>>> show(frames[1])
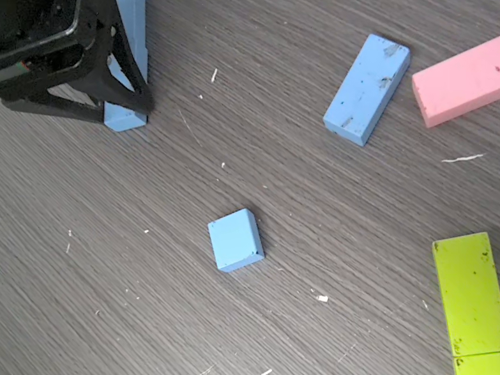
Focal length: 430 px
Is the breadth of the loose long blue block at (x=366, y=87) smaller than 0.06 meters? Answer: Yes.
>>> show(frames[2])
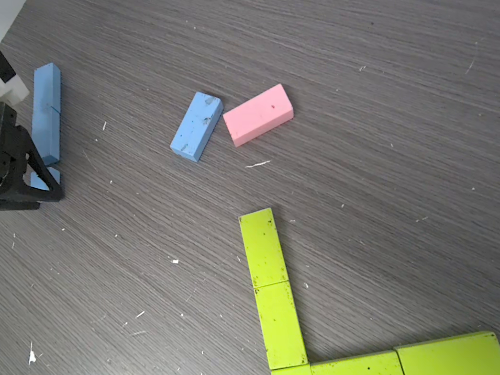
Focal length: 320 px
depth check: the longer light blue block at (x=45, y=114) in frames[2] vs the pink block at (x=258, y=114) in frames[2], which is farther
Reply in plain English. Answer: The longer light blue block is deeper.
